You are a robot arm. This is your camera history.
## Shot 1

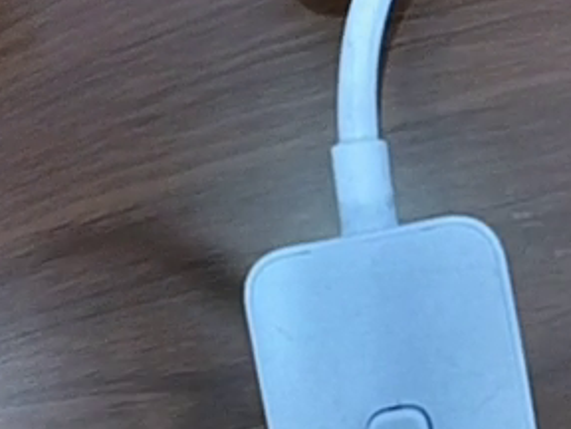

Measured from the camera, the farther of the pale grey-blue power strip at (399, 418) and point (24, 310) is point (24, 310).
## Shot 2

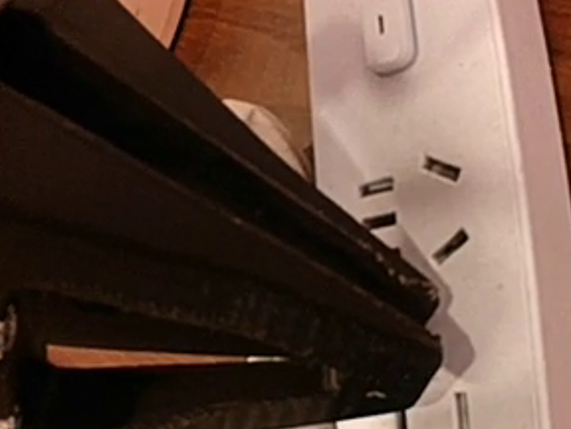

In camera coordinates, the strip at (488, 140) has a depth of 10.6 cm.
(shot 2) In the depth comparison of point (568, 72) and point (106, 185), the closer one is point (106, 185).
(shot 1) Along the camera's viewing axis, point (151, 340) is 14.0 cm out.
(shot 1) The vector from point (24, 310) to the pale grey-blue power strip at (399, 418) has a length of 9.0 cm.
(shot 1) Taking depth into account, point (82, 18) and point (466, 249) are 10.5 cm apart.
